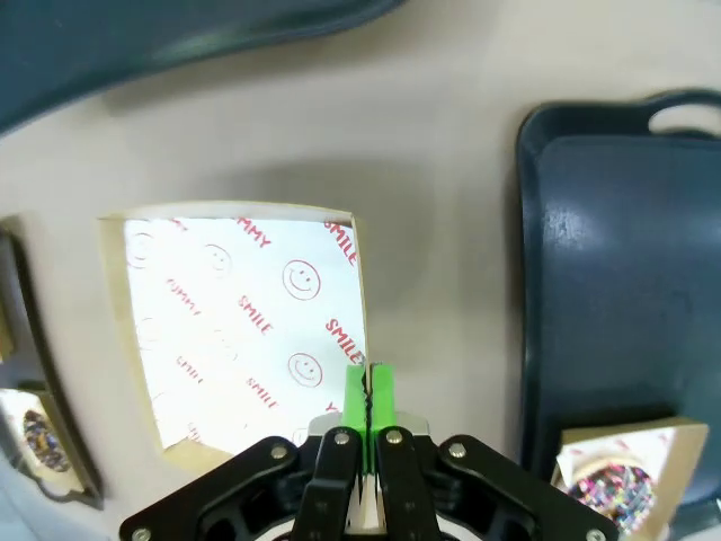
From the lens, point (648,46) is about 20.1 centimeters away.
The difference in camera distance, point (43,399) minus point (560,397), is 9.8 centimeters.
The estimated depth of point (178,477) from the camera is 37.7 centimeters.
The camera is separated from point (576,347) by 26.0 centimeters.
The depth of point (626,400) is 26.1 centimeters.
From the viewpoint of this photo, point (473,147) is 24.7 centimeters away.
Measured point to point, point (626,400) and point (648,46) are 26.4 centimeters apart.
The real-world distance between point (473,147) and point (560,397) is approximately 19.0 centimeters.
